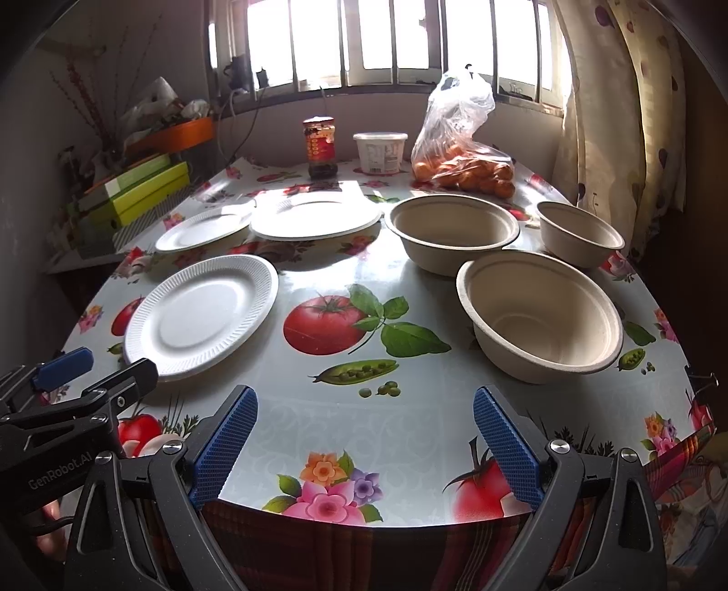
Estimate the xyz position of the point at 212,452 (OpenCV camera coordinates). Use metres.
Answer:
(-0.047, 0.044, 0.069)

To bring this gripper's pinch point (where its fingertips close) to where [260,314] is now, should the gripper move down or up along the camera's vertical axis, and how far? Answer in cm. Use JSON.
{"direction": "up", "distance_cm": 3.1}

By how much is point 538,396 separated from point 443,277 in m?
0.14

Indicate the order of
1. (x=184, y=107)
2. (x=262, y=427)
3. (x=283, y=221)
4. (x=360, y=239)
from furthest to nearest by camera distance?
1. (x=184, y=107)
2. (x=283, y=221)
3. (x=360, y=239)
4. (x=262, y=427)

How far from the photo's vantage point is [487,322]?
205 millimetres

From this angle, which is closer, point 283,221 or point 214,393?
point 214,393

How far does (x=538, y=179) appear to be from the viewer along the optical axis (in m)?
0.44

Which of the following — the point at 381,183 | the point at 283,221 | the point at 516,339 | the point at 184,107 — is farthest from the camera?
the point at 184,107

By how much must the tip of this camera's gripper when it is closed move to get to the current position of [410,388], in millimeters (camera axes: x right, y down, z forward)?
(29, 15, 44)

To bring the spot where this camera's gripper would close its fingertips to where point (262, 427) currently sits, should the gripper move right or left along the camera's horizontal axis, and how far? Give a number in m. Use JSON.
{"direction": "left", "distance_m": 0.064}

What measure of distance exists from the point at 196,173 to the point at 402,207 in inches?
29.17

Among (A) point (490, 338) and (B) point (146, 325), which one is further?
(B) point (146, 325)

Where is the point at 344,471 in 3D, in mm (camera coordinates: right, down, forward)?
(-11, 88, 133)

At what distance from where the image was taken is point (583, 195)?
433 mm

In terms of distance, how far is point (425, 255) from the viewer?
228mm

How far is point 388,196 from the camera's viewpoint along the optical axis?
0.44m

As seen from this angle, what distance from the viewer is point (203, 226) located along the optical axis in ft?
1.34

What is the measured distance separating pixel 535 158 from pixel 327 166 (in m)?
0.60

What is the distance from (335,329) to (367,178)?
1.425ft

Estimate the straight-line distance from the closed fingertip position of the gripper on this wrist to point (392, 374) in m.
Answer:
0.06

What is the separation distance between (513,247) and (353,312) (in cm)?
22.0

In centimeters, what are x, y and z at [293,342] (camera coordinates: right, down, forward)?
(-5.4, 2.6, 20.8)

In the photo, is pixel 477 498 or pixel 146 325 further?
pixel 146 325

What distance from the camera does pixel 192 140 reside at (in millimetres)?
571

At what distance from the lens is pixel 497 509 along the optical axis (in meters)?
0.10

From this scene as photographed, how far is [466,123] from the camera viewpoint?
1.325 feet

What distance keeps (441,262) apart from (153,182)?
2.245 feet
